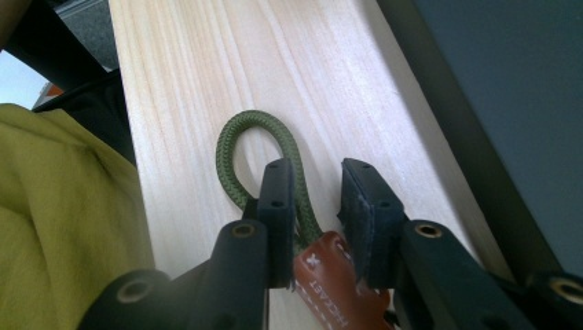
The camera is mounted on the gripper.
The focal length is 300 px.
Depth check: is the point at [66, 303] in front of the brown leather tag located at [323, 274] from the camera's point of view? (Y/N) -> N
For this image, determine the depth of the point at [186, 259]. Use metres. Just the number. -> 0.124
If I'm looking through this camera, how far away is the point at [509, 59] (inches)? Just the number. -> 4.8
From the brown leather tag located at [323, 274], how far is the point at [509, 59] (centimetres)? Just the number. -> 11.7
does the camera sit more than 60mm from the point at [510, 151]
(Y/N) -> Y
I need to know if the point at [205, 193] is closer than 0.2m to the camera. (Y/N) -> Y
